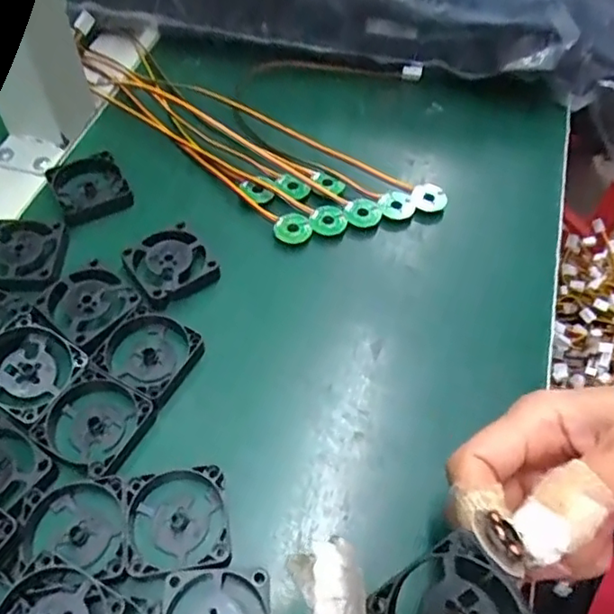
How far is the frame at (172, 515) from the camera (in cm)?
24.7
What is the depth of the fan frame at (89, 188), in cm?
34.5
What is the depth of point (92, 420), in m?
0.263
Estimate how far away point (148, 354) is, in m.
0.283
